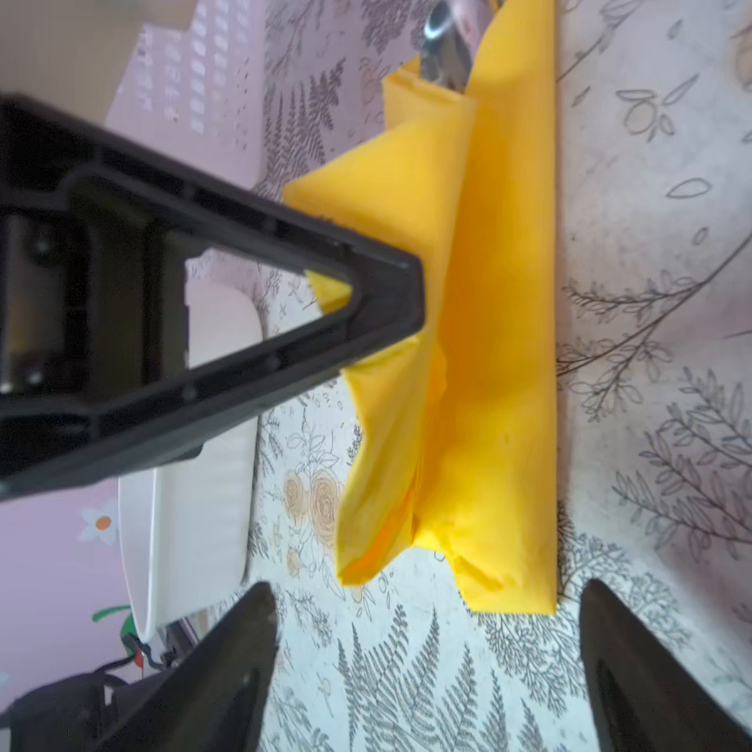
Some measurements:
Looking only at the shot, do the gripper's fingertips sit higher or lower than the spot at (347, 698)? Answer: higher
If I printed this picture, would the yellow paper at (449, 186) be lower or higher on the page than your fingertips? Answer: higher
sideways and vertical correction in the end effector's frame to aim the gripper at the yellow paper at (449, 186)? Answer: 6 mm right; 79 mm up
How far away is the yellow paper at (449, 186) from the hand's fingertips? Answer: ~87 mm
